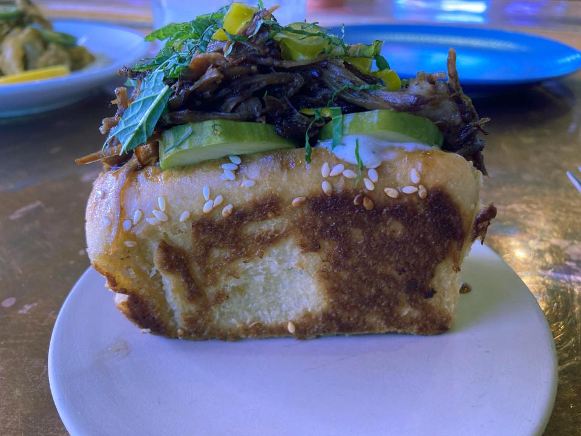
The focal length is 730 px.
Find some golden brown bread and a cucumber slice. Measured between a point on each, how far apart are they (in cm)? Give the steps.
Golden brown bread: pixel (285, 244), depth ≈ 19.9 cm
Cucumber slice: pixel (216, 142), depth ≈ 18.0 cm
Gap across the image ≈ 3.1 cm
Depth gap = 19.9 - 18.0 = 1.9 cm
Total distance = √(gap across the image² + depth gap²) = √(3.1² + 1.9²) = 3.6 cm
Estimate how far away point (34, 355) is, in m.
0.216
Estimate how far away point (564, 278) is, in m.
0.243
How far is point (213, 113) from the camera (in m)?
0.185
